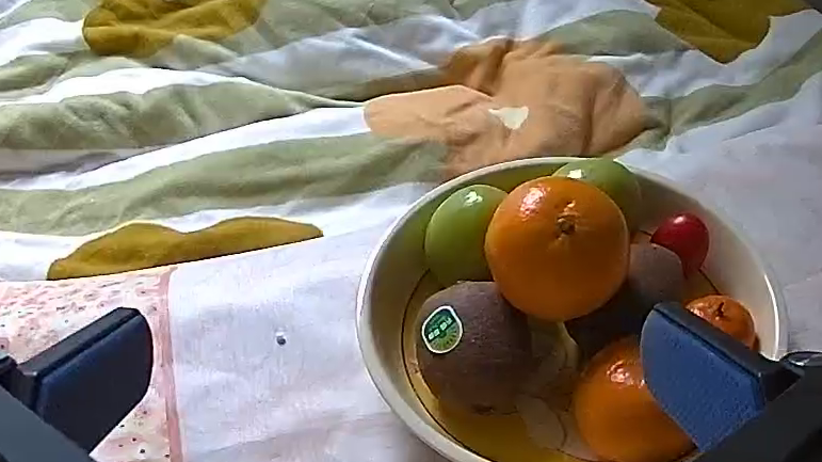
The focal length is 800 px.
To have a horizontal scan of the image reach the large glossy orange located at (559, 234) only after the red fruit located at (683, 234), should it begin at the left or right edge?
right
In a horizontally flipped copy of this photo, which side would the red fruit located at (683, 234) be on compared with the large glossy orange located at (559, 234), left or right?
left
